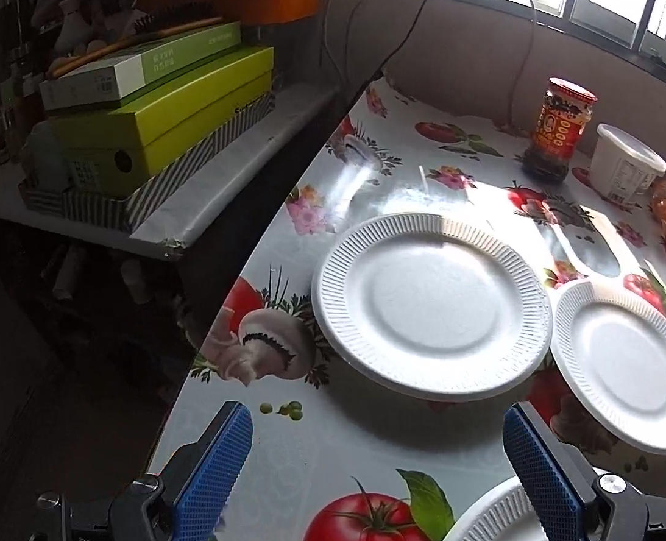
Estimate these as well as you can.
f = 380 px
dist the spot at pixel (148, 195) to the tablecloth at (279, 484) (cm) = 28.2
the spot at pixel (258, 77) to the spot at pixel (566, 476) straight line (cm) = 52.3
range to the tablecloth at (279, 484) (cm) = 17.5
distance from the spot at pixel (162, 382) to the spot at pixel (420, 527) (cm) = 82.8
3D dist the spot at pixel (482, 388) to the spot at pixel (337, 428) (cm) = 8.8
